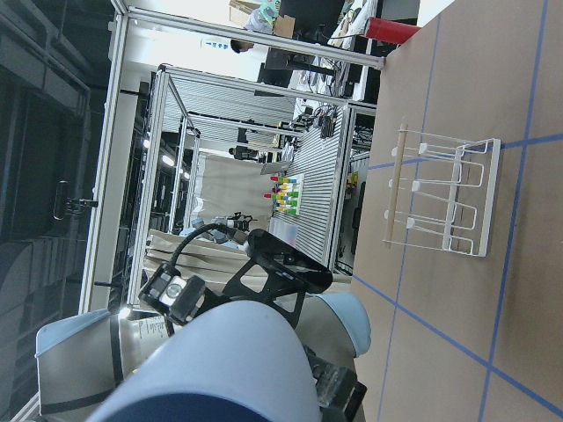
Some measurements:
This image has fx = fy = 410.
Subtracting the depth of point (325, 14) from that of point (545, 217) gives -154 centimetres.
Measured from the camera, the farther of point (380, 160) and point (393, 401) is point (380, 160).
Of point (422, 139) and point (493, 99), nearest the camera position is point (493, 99).
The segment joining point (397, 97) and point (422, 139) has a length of 28 centimetres.
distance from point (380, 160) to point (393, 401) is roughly 75 centimetres
